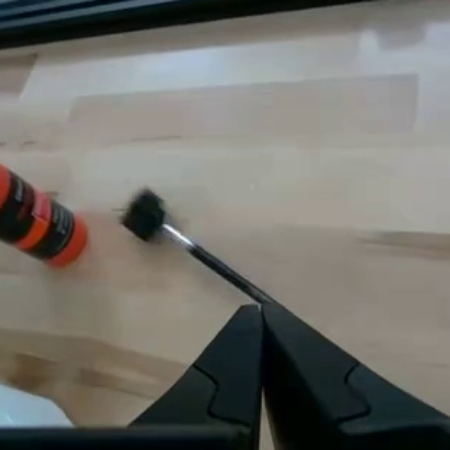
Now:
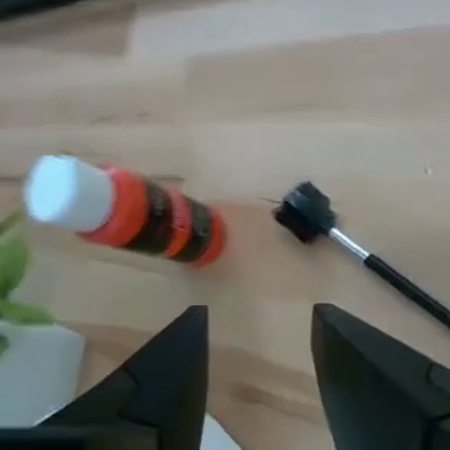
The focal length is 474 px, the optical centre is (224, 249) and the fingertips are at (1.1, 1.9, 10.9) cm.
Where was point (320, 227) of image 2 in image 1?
[154, 224]
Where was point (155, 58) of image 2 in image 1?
[48, 97]
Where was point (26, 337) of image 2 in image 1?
out of view
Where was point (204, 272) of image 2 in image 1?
[65, 271]
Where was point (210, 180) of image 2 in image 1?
[80, 194]
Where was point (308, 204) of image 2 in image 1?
[146, 206]
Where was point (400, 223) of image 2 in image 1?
[224, 224]
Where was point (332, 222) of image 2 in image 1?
[163, 219]
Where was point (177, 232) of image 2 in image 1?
[36, 221]
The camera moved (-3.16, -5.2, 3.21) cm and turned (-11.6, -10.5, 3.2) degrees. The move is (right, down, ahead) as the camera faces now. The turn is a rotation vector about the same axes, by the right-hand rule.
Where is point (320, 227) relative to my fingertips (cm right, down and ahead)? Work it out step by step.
Match in image 1: (154, 224)
Lens distortion: small
Corrected for the turn = (154, 224) rotated by (11.6, 10.5, -3.2) degrees = (237, 128)
Parallax in y = 128 - 227 = -99 px
Pixels from centre = 128 - 249 = -121 px
Depth = (focal length * move down - pixels from centre * move ahead) / parallax = (474 * (-5.2) - (-121) * 3.21) / (-99) = (-2464.8 - (-388.41)) / (-99) = -2076.39 / (-99) = 21.0 cm
Right of the camera = (x - centre x) * depth / focal length = (320 - 224) * 21.0 / 474 = 4.3 cm
Down from the camera = (y - centre y) * depth / focal length = (227 - 249) * 21.0 / 474 = -1.0 cm
Offset = (right, down, depth) - fingertips = (4.3, -1.0, 21.0) - (1.1, 1.9, 10.9) = (3.2, -2.9, 10.1) cm
Between the fingers? no
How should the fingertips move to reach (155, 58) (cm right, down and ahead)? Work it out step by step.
Match in image 1: (48, 97)
Lens distortion: small
Corrected for the turn = (48, 97) rotated by (11.6, 10.5, -3.2) degrees = (120, 2)
Parallax in y = 2 - 58 = -56 px
Pixels from centre = 2 - 249 = -247 px
Depth = (focal length * move down - pixels from centre * move ahead) / parallax = (474 * (-5.2) - (-247) * 3.21) / (-56) = (-2464.8 - (-792.87)) / (-56) = -1671.93 / (-56) = 29.9 cm
Right of the camera = (x - centre x) * depth / focal length = (155 - 224) * 29.9 / 474 = -4.4 cm
Down from the camera = (y - centre y) * depth / focal length = (58 - 249) * 29.9 / 474 = -12.0 cm
Offset = (right, down, depth) - fingertips = (-4.4, -12.0, 29.9) - (1.1, 1.9, 10.9) = (-5.5, -13.9, 19.0) cm
Between the fingers? no
